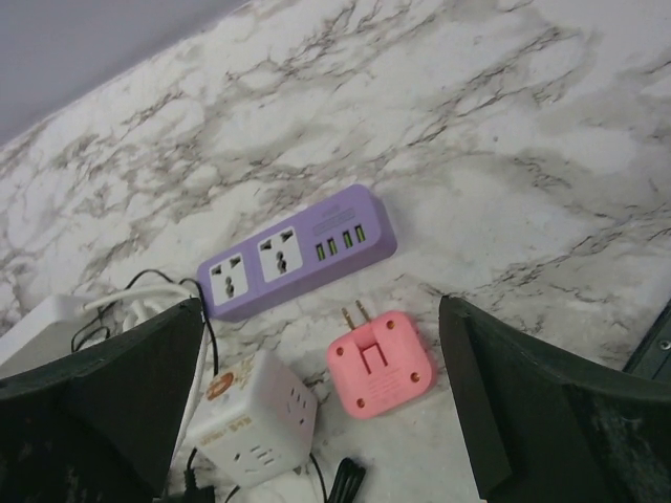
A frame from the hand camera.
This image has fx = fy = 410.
depth reading for the spot at pixel x=190, y=215	40.0 centimetres.
range the spot at pixel x=426, y=292 to the spot at pixel x=190, y=215	24.6 centimetres.
farther object (the spot at pixel x=291, y=172 | the spot at pixel x=426, y=292)	The spot at pixel x=291, y=172.
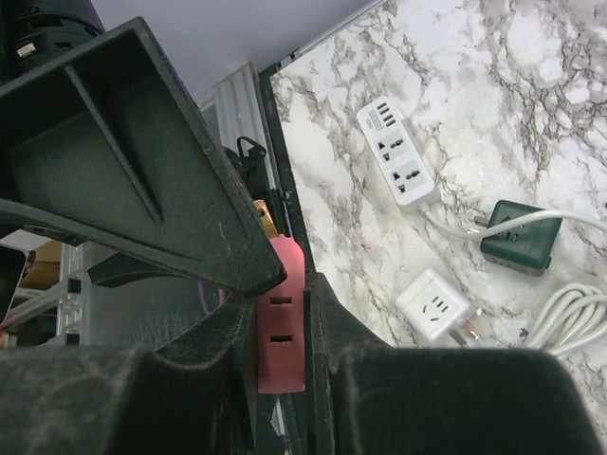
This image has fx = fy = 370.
depth reading for the spot at pixel x=541, y=315	35.3 centimetres.
range the spot at pixel x=541, y=315 to the spot at pixel x=358, y=63	42.8 centimetres.
farther object (the spot at pixel x=358, y=63 | the spot at pixel x=475, y=51)	The spot at pixel x=358, y=63.
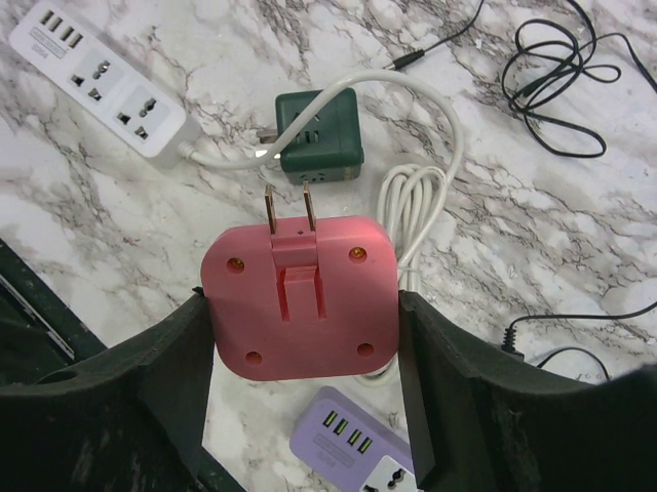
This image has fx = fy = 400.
depth reading for the spot at pixel x=377, y=299	13.3 centimetres.
range the spot at pixel x=295, y=94 to the spot at pixel x=194, y=265	15.9 centimetres.
farther object (the spot at pixel x=208, y=300 | the spot at pixel x=428, y=289)	The spot at pixel x=428, y=289.
